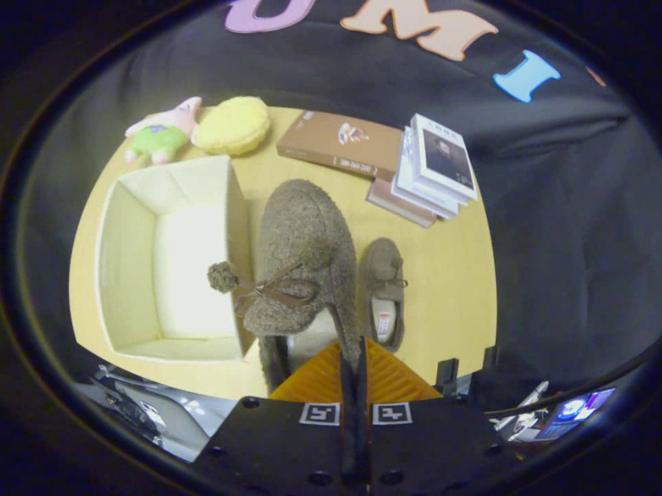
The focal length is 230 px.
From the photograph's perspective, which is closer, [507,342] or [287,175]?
[287,175]

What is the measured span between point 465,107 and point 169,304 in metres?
1.007

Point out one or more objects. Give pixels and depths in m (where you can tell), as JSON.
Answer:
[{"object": "yellow round cushion", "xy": [233, 125], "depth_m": 0.364}, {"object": "open cream storage box", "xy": [124, 262]}, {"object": "brown book", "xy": [338, 144], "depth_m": 0.441}, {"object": "fuzzy brown shoe", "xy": [304, 262]}, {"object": "wooden table", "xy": [449, 276], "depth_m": 0.478}]

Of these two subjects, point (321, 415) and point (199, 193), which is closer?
point (321, 415)

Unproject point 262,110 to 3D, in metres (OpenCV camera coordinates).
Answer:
(-0.162, -0.346, 0.394)

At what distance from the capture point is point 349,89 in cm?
55.4

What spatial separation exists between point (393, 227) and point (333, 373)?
42.5 centimetres

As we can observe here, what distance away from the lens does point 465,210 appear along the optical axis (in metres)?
0.559

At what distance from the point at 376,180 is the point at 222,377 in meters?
0.548

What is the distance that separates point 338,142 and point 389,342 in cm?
46.9

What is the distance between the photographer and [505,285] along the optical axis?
86.3 cm

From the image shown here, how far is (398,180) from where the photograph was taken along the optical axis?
0.430 meters

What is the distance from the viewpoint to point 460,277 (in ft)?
1.594

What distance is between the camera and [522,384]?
1.956ft

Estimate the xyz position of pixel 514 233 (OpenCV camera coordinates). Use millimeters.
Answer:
(863, -94, 817)

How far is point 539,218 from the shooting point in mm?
665

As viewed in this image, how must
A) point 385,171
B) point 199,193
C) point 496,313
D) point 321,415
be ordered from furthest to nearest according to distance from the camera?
point 496,313 → point 385,171 → point 199,193 → point 321,415

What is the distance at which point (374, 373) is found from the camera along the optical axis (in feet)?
0.311
